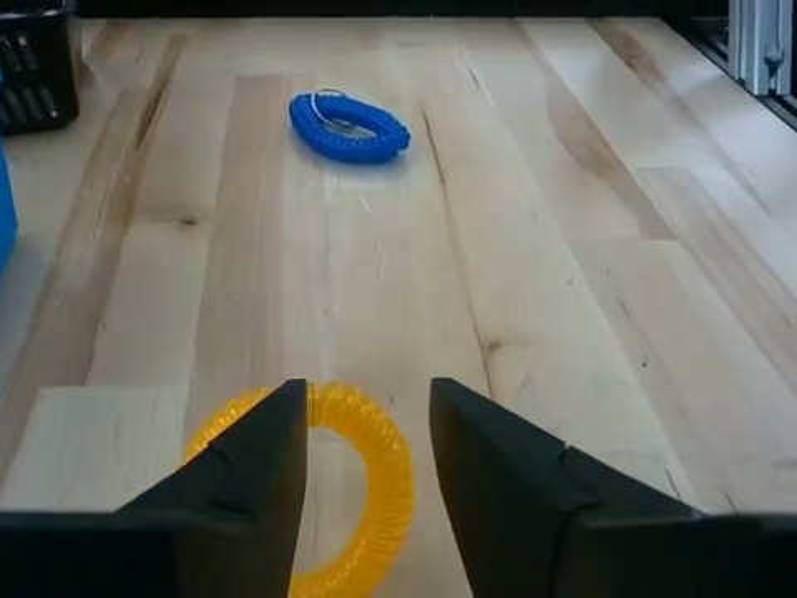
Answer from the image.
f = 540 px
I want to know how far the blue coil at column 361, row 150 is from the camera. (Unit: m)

That's 0.232 m.

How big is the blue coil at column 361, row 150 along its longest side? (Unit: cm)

Somewhere around 5.7 cm.

